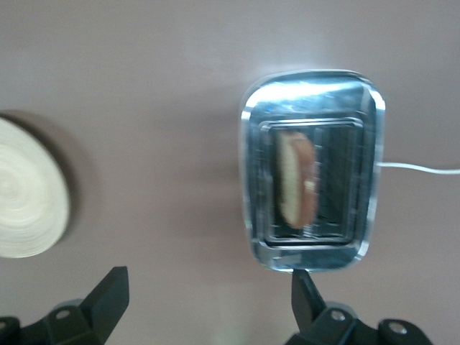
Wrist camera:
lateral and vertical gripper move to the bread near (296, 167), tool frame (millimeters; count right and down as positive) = (77, -52)
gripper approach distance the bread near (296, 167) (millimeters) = 125
